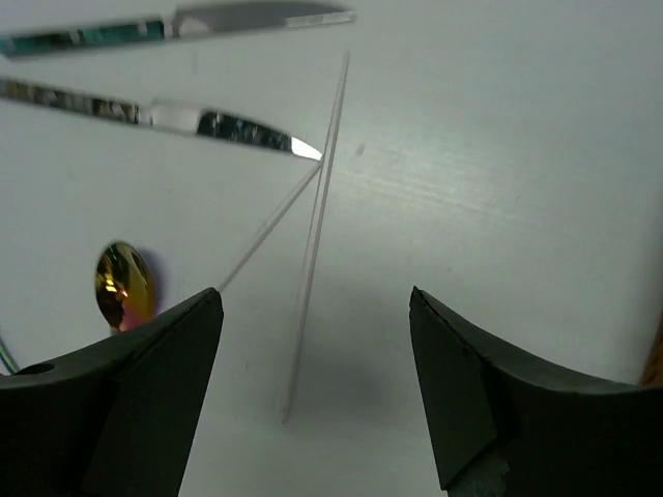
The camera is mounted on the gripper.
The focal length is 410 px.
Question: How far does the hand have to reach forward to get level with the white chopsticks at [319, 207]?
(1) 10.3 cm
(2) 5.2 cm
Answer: (1) 10.3 cm

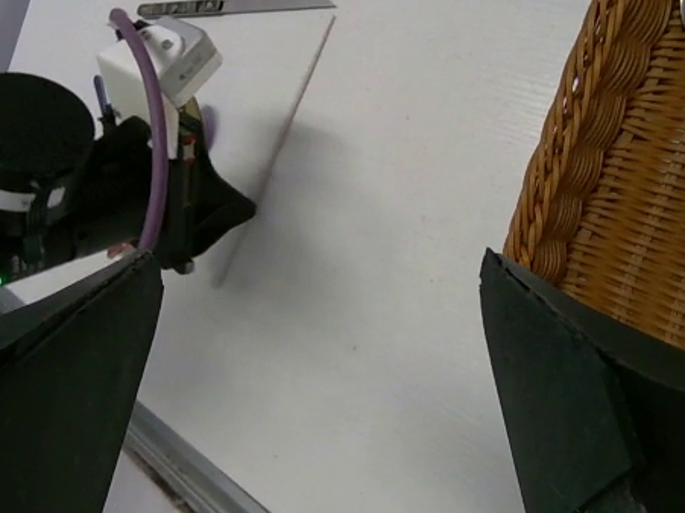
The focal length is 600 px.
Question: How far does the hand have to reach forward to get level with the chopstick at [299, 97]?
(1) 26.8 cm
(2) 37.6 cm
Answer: (1) 26.8 cm

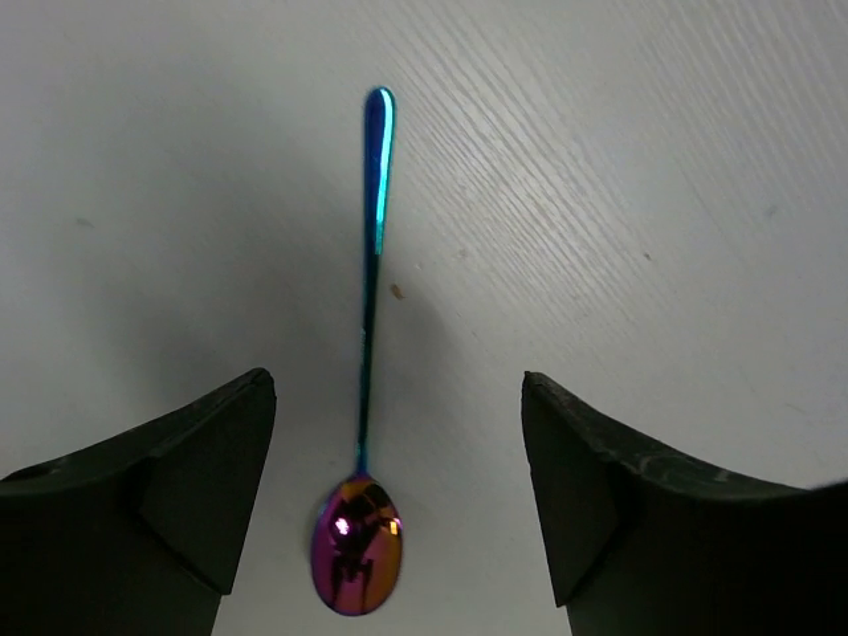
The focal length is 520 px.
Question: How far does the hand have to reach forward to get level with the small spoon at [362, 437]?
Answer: 2.0 cm

